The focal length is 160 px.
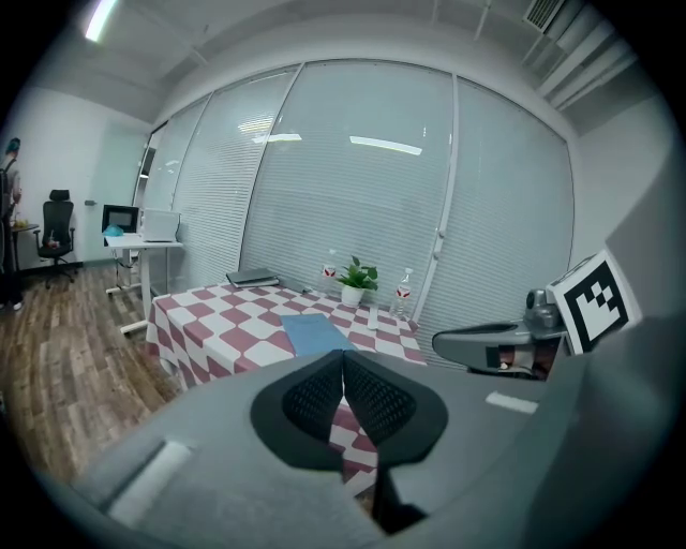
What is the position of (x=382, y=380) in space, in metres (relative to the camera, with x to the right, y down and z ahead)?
(0.020, 0.054, 0.071)

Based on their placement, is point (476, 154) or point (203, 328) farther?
point (476, 154)

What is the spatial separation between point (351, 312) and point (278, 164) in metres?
0.932

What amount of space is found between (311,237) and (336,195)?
0.839 ft

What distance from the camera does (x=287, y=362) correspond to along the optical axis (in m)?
0.087

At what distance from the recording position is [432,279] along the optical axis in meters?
0.756

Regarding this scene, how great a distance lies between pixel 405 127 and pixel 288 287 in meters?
1.066

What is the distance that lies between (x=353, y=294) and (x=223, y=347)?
51.7cm

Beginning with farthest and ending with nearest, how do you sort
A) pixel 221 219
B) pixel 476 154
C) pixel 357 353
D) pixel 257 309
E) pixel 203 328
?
pixel 221 219, pixel 476 154, pixel 257 309, pixel 203 328, pixel 357 353

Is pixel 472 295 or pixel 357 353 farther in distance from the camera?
pixel 472 295

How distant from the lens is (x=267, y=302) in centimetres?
55.6

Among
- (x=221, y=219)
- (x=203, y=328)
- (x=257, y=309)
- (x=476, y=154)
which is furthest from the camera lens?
(x=221, y=219)

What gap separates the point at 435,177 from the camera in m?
0.692

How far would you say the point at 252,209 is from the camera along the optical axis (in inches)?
34.97

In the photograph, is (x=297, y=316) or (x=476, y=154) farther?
(x=476, y=154)

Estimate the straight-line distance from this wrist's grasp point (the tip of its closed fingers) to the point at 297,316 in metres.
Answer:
0.427

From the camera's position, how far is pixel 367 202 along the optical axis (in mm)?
772

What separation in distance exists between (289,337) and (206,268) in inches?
44.55

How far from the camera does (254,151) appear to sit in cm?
83.9

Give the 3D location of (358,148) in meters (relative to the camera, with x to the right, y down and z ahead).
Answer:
(0.082, -0.665, 0.738)

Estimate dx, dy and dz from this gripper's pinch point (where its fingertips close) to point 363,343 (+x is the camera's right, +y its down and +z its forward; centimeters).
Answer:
(5.3, 15.4, 33.9)

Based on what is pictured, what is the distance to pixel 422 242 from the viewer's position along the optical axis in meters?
0.750

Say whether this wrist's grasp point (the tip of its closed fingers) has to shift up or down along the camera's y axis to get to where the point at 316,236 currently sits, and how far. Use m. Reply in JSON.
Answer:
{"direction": "up", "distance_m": 0.247}

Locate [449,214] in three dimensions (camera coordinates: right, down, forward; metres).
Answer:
(0.535, -0.292, 0.703)

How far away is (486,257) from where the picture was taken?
2.266 ft

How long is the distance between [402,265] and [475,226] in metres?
0.446

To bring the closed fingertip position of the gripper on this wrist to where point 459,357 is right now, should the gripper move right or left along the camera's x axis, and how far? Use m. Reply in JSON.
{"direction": "right", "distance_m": 0.109}
